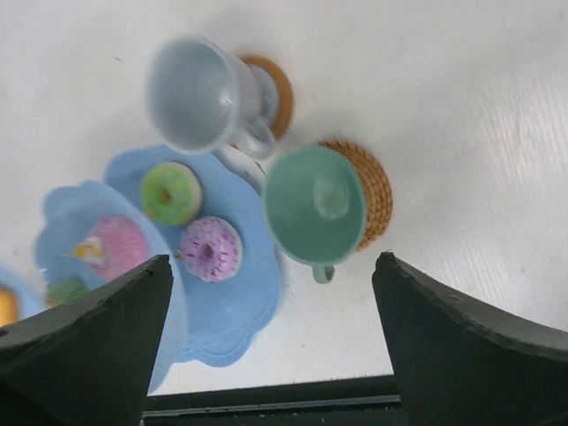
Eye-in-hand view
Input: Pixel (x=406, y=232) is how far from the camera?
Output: 34.2 cm
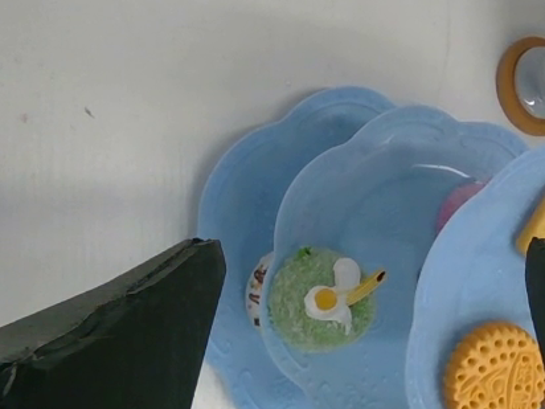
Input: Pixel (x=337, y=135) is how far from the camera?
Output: 42.0 cm
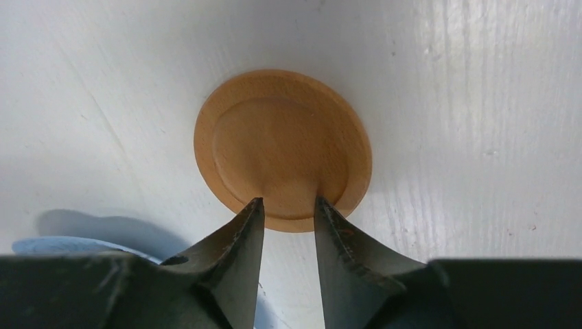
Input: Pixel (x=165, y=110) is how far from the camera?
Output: 15.2 cm
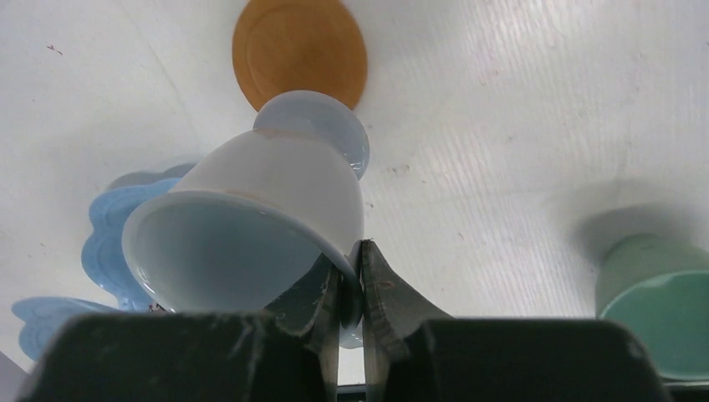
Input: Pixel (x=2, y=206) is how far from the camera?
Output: 37.2 cm
